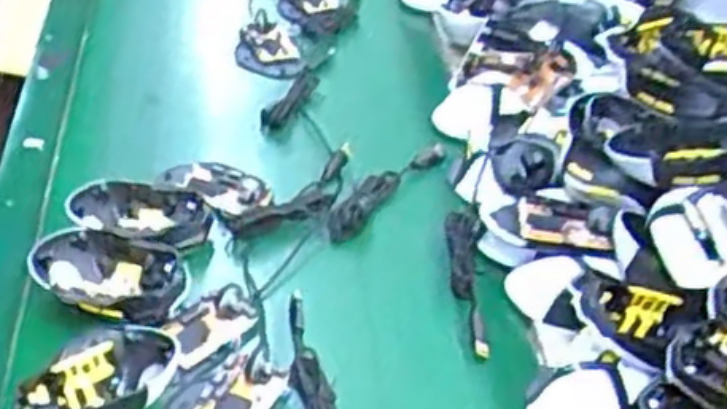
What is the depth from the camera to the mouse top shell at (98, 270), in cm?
78.9
